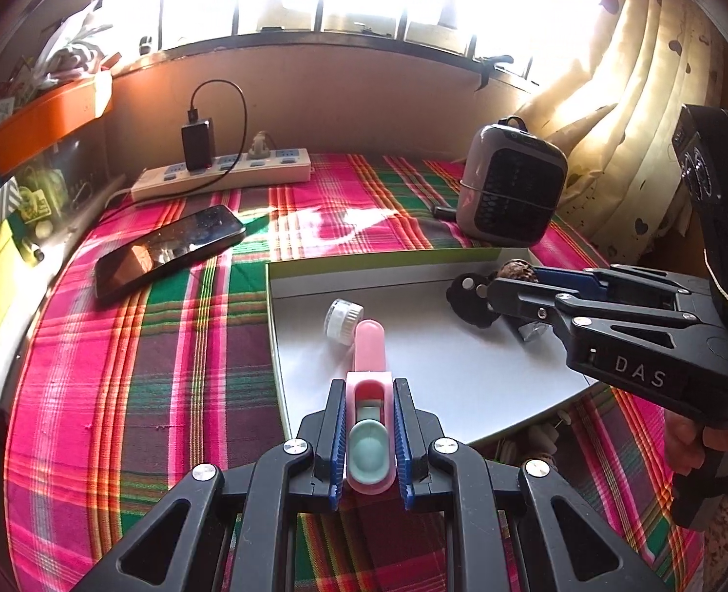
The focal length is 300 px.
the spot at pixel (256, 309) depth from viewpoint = 21cm
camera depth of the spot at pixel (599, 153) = 44cm
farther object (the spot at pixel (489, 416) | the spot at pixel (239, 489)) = The spot at pixel (489, 416)
